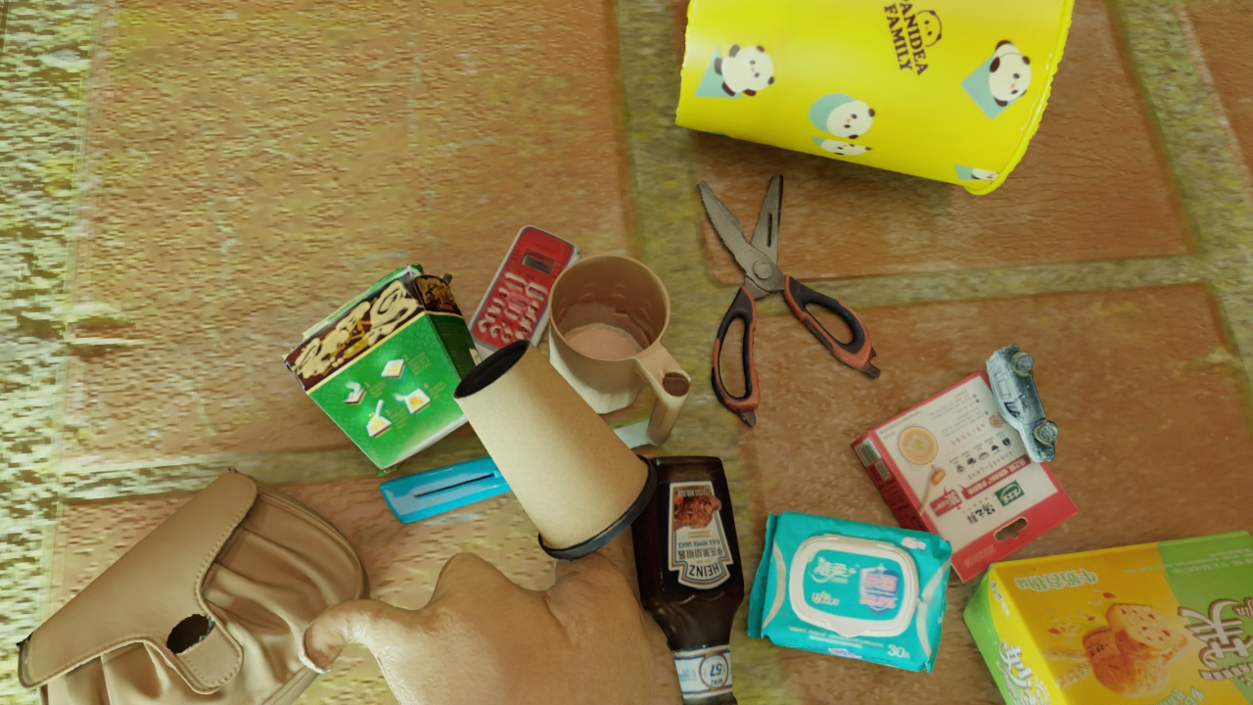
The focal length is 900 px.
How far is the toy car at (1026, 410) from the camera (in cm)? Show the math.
Edges: (1002, 347), (1043, 462)
Physical size across the view ~ 9.0 cm
Apparent size = sqrt((1043 - 1002)**2 + (462 - 347)**2) = 122 px
Depth = focal length * physical size / apparent size = 900 * 9.0 / 122 = 66.4 cm
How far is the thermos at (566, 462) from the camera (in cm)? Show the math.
Edges: (467, 374), (621, 532)
Physical size across the view ~ 14.5 cm
Apparent size = sqrt((621 - 467)**2 + (532 - 374)**2) = 221 px
Depth = focal length * physical size / apparent size = 900 * 14.5 / 221 = 59.0 cm
